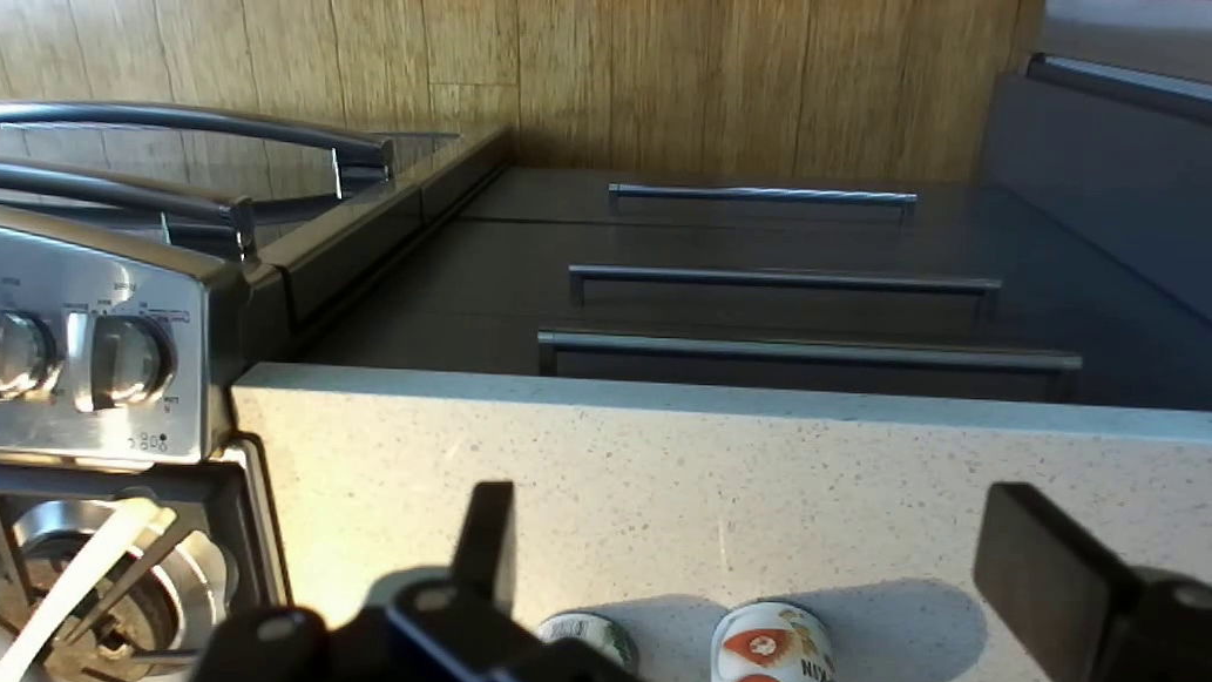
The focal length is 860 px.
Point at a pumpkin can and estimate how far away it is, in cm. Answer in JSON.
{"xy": [774, 657], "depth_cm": 47.5}
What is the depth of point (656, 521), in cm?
50.7
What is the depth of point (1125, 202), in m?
0.816
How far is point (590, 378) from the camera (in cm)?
51.0
